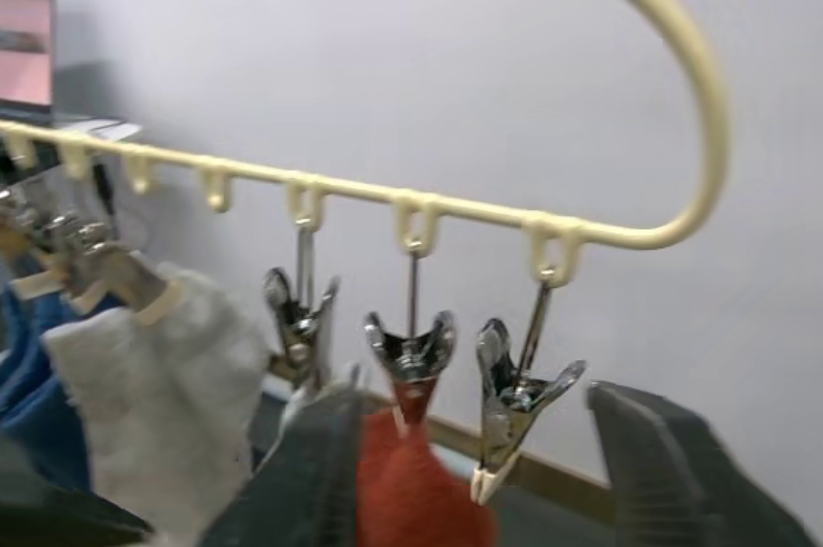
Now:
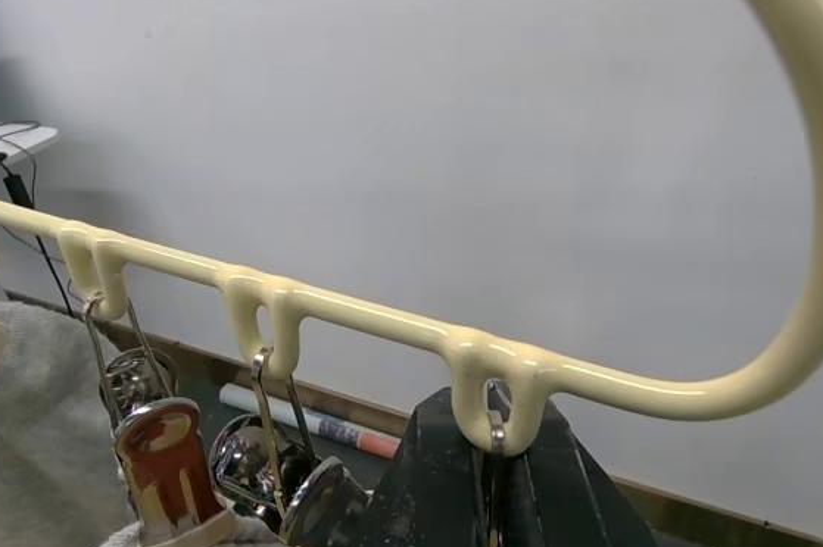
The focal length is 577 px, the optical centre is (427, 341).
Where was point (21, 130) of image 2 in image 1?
[108, 125]
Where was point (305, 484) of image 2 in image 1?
moved
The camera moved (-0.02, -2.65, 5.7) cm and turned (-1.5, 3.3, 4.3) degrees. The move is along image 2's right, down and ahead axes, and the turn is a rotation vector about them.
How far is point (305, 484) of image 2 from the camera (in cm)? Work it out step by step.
In image 1: it moved, so can't triangulate
Depth by eye ~ 10.4 cm
